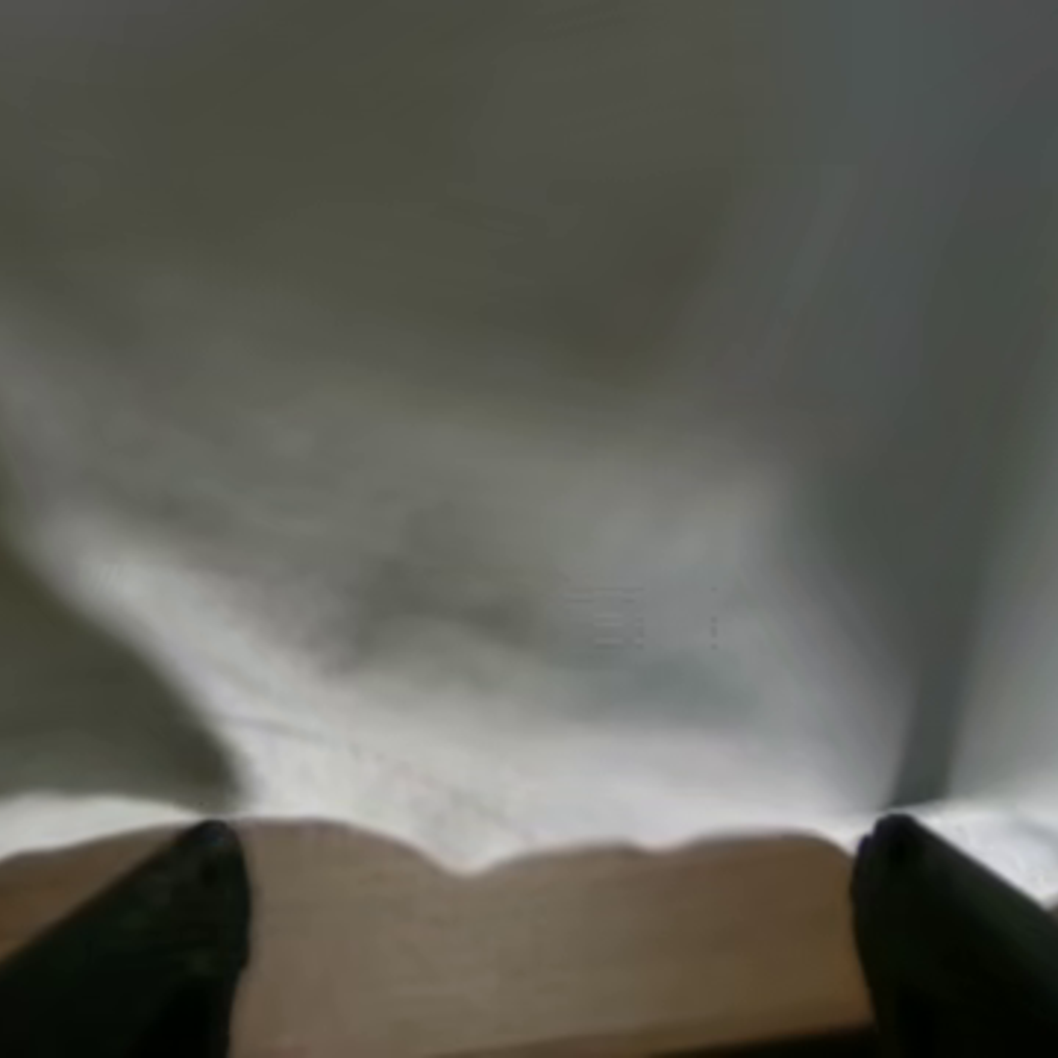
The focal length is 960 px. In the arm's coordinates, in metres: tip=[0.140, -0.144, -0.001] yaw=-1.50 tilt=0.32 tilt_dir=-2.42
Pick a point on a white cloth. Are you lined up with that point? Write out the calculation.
White cloth: at (524, 427)
Going straight down, the gripper lands at: (521, 753)
Gap right in the image ≈ 0.001 m
Gap up in the image ≈ 0.044 m
Image right, in the arm's axes = (cos(yaw), sin(yaw)) = (cos(-1.50), sin(-1.50)) = (0.071, -0.997)
Image up, in the arm's axes = (-sin(yaw), cos(yaw)) = (0.997, 0.071)
Move = gap right · image right + gap up · image up = 0.001 · (0.071, -0.997) + 0.044 · (0.997, 0.071) = (0.044, 0.002) m
Goal = tip + move = (0.140, -0.144) + (0.044, 0.002) = (0.184, -0.142) m
Distance to move = √(0.044² + 0.002²) = 0.044 m
Lined up (within 0.02 m)? 0.044 ≥ 0.02, so no
